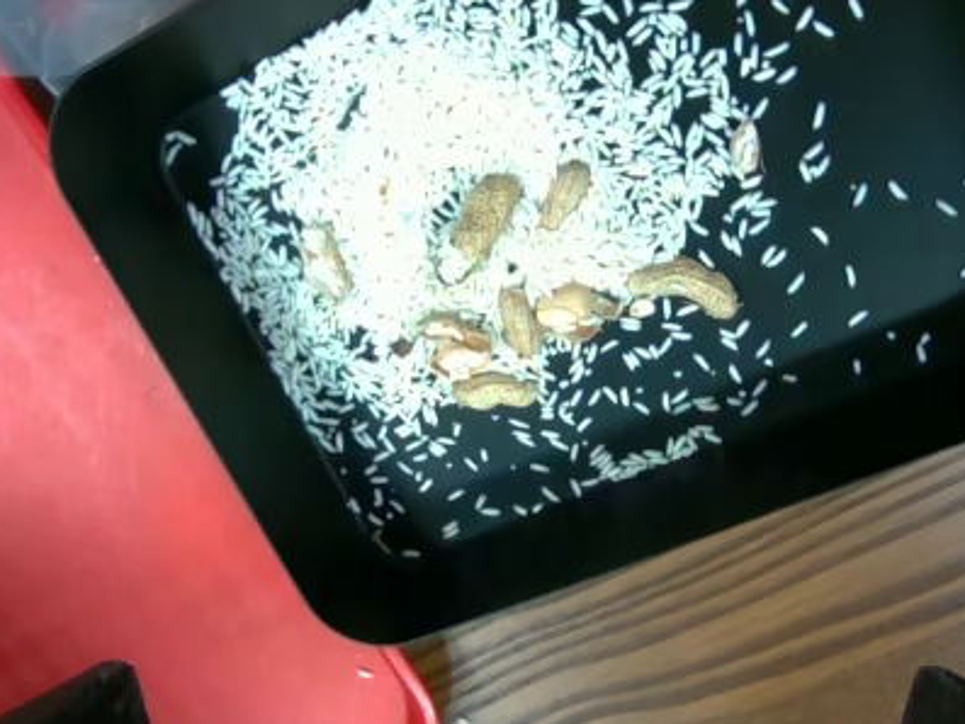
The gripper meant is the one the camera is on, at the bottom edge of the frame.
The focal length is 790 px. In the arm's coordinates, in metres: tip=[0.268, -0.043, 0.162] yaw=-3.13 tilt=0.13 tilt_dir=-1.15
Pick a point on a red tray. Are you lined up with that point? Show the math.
Red tray: at (30, 545)
Spot straight below the gripper: (553, 365)
Gap right in the image ~ -0.196 m
Gap up in the image ~ -0.076 m
Image right, in the arm's axes = (cos(yaw), sin(yaw)) = (cos(-3.13), sin(-3.13)) = (-1.000, -0.012)
Image up, in the arm's axes = (-sin(yaw), cos(yaw)) = (0.012, -1.000)
Move = gap right * image right + gap up * image up = -0.196 * (-1.000, -0.012) + (-0.076) * (0.012, -1.000) = (0.195, 0.078) m
Goal = tip + move = (0.268, -0.043) + (0.195, 0.078) = (0.463, 0.035) m
Length of the move = sqrt(0.195**2 + 0.078**2) = 0.210 m
Lined up (within 0.02 m)? 0.210 >= 0.02, so no
